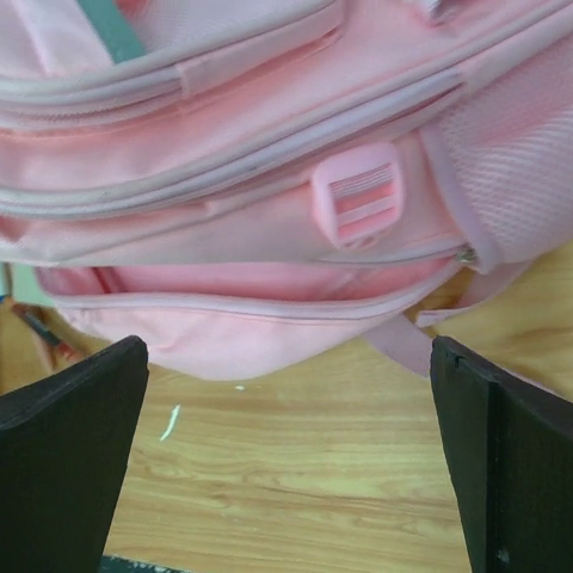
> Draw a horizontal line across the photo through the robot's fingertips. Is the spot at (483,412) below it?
Yes.
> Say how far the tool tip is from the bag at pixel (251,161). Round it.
My estimate: 2 inches.
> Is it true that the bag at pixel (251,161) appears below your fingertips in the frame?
No.
